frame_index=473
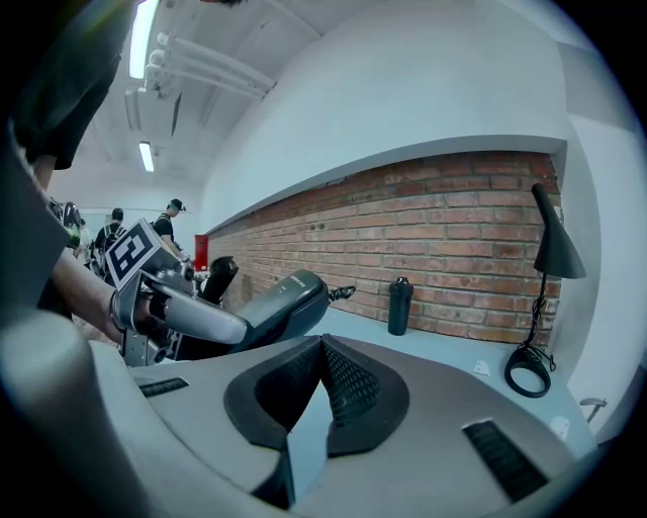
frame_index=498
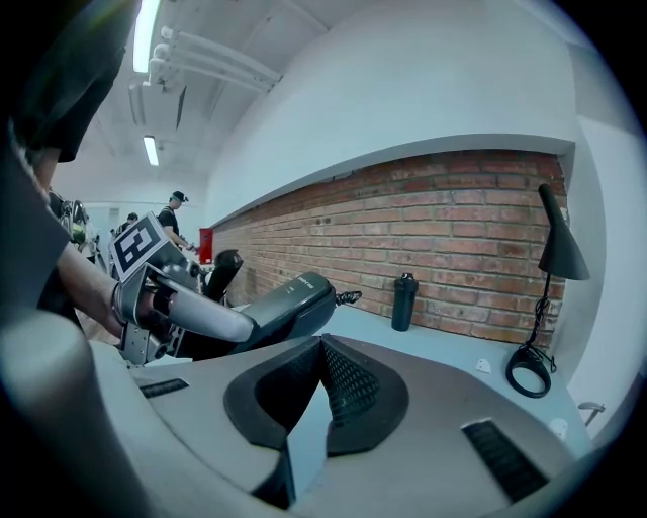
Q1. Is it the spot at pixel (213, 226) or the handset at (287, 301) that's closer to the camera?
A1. the handset at (287, 301)

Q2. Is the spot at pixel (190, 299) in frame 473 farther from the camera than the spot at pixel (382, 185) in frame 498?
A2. no

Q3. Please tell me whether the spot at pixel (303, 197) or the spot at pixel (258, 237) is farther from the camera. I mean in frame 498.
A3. the spot at pixel (258, 237)

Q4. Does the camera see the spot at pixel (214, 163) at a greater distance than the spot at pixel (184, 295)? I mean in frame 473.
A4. yes

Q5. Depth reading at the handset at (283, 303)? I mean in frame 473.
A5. 0.140 meters

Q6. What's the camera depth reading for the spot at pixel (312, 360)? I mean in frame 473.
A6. 0.091 meters

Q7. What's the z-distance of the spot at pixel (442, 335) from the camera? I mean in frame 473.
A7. 0.447 meters

